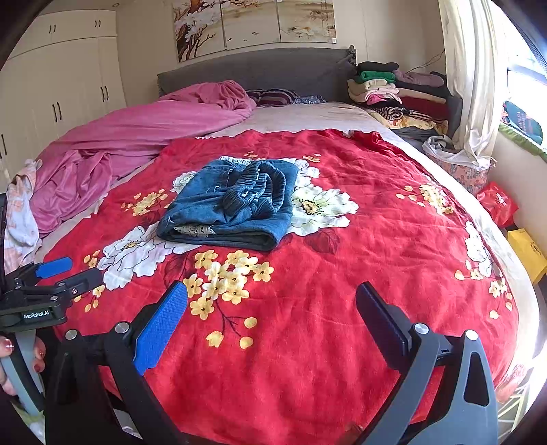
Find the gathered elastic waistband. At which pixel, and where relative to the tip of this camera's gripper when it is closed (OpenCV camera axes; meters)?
(259, 191), offset (-0.018, -0.085, 0.172)

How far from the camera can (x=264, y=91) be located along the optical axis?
1653mm

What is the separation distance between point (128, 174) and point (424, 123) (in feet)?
6.52

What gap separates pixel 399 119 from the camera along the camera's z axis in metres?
1.26

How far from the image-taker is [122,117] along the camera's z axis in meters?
0.58

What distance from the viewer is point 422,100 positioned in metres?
1.17

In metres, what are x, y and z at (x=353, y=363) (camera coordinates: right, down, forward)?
(0.071, 0.119, 0.143)

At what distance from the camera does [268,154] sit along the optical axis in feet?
1.75

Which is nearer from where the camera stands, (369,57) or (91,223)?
(91,223)

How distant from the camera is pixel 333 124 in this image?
0.88 metres

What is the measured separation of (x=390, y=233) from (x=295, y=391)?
22.5 cm

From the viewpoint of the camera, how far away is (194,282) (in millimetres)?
225

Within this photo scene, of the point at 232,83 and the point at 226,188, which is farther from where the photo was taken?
the point at 232,83

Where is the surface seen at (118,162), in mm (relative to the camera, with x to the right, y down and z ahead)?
(-572, -233, 608)

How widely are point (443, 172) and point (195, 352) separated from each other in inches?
27.86

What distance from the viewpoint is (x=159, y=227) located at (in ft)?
0.90

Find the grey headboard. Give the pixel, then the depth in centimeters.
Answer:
(267,71), 167.4 centimeters

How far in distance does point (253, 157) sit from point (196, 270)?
1.221 ft

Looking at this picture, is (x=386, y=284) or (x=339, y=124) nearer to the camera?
(x=386, y=284)
